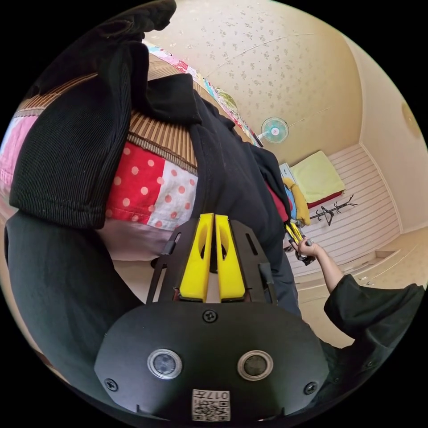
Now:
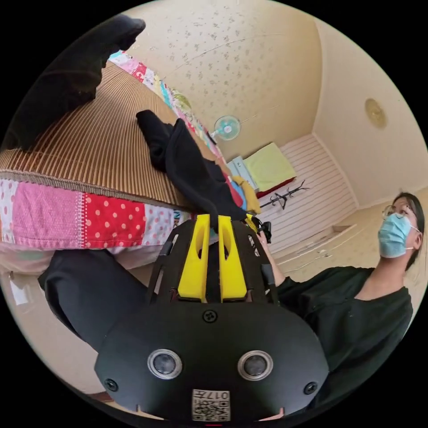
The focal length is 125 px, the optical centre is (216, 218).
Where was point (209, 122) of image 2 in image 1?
[256, 124]
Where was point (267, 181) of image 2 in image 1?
[315, 192]
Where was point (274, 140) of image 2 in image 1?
[322, 148]
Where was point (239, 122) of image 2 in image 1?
[286, 125]
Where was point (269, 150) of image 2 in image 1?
[317, 159]
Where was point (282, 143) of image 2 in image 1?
[330, 152]
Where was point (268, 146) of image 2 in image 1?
[316, 154]
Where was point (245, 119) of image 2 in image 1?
[293, 123]
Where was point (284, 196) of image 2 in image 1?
[331, 211]
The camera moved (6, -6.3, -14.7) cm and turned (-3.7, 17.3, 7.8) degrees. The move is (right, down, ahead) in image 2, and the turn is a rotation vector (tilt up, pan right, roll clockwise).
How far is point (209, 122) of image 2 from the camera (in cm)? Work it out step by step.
Match in image 1: (256, 124)
Lens distortion: too large to triangulate
Estimated depth ≈ 200.5 cm
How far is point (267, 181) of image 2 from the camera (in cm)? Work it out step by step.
Match in image 1: (315, 192)
Lens distortion: too large to triangulate
Estimated depth ≈ 303.2 cm
